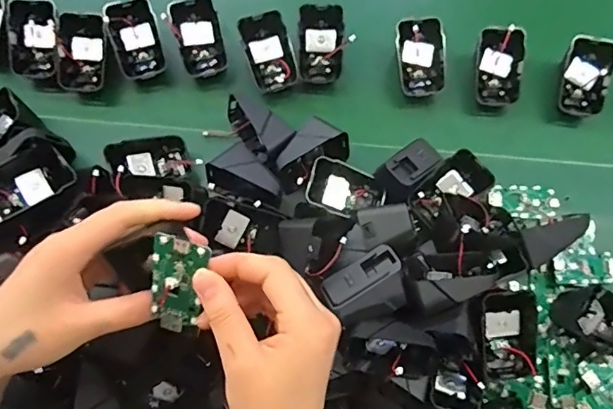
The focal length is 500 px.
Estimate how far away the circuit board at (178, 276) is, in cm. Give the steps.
Edge pixels: (182, 238), (167, 329)
Actual size ≈ 5.4 cm
Apparent size = √((182 − 167)² + (329 − 238)²) = 92 px
Distance = focal length × actual size ÷ apparent size = 500 × 5.4 ÷ 92 = 29.3 cm
